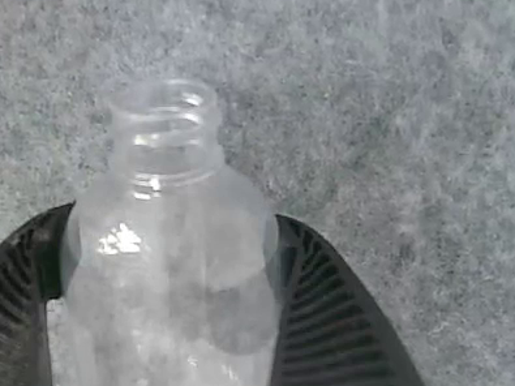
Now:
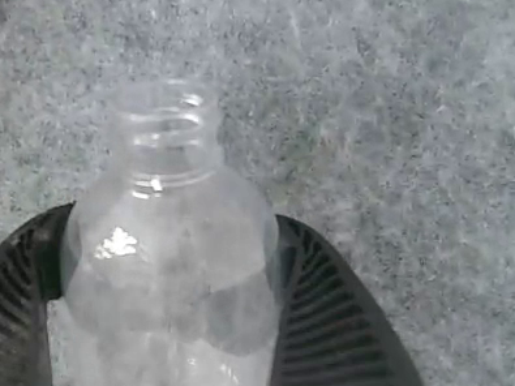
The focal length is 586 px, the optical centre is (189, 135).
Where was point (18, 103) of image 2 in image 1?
[96, 61]
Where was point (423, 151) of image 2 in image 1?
[495, 151]
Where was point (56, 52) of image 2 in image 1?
[138, 13]
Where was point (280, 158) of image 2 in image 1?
[351, 143]
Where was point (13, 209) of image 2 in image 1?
[81, 166]
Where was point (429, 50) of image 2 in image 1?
[514, 49]
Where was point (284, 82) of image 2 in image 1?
[363, 67]
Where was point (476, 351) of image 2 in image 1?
out of view
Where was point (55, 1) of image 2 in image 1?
out of view
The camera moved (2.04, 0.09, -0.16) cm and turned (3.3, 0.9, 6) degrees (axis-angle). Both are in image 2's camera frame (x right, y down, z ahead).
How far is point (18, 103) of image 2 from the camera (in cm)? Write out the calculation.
Match in image 1: (96, 61)
Lens distortion: small
Corrected for the turn = (96, 61) rotated by (-3.3, -0.9, -6) degrees = (82, 105)
Disparity in x = 82 - 18 = 64 px
Pixels from centre = 82 - 189 = -107 px
Depth = (focal length × move right - pixels from centre × move ahead) / disparity = (586 × 2.04 - (-107) × (-0.16)) / 64 = (1195.44 - 17.12) / 64 = 1178.32 / 64 = 18.4 cm
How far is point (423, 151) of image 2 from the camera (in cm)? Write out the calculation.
Match in image 1: (495, 151)
Lens distortion: small
Corrected for the turn = (495, 151) rotated by (-3.3, -0.9, -6) degrees = (486, 153)
Disparity in x = 486 - 423 = 63 px
Pixels from centre = 486 - 189 = 297 px
Depth = (focal length × move right - pixels from centre × move ahead) / disparity = (586 × 2.04 - 297 × (-0.16)) / 63 = (1195.44 - (-47.52)) / 63 = 1242.96 / 63 = 19.7 cm
